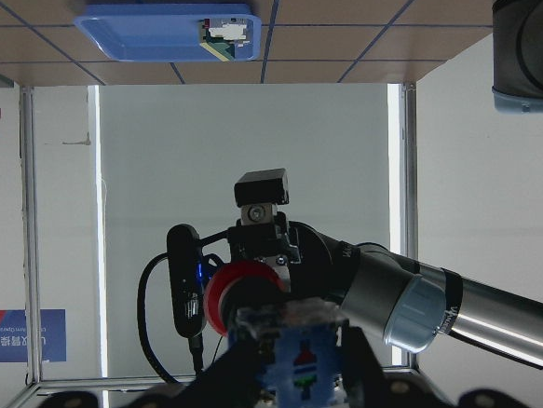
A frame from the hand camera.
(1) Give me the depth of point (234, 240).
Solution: 11.9 in
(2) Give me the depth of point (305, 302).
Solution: 6.4 in
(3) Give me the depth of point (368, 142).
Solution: 98.1 in
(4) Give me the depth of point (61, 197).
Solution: 94.8 in
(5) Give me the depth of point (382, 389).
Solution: 4.4 in
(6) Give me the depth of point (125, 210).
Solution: 96.9 in
